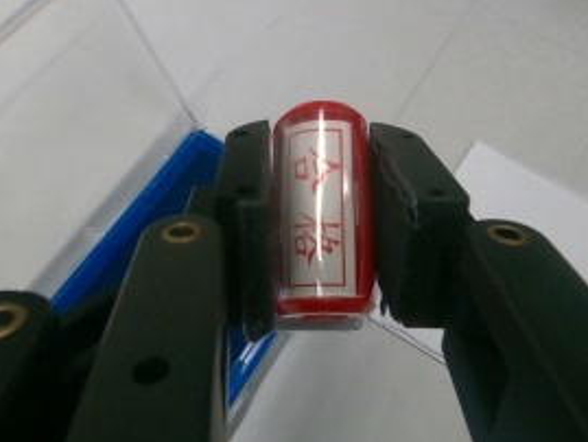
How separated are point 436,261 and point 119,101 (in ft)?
0.667

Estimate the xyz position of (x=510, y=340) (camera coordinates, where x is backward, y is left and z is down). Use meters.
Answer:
(-0.063, -0.029, 0.016)

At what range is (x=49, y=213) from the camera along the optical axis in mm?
215

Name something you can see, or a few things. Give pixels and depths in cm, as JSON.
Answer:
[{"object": "stamp", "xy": [320, 217], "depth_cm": 10.1}]

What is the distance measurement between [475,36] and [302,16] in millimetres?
99

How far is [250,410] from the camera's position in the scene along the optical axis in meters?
0.190

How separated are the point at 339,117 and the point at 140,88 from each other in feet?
0.554

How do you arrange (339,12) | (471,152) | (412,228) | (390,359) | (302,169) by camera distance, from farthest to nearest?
(339,12) > (471,152) > (390,359) > (302,169) > (412,228)

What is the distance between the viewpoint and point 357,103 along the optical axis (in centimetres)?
24.6

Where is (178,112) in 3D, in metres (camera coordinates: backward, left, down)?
(-0.238, 0.059, -0.055)

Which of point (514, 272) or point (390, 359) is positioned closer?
point (514, 272)

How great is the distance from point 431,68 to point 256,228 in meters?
0.209

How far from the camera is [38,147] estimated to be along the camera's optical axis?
0.743 feet

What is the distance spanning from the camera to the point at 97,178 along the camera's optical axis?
22.3 centimetres

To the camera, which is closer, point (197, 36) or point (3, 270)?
point (3, 270)

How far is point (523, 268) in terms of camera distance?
72 millimetres

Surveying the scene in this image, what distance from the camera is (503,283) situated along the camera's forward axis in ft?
0.224

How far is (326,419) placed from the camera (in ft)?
0.625
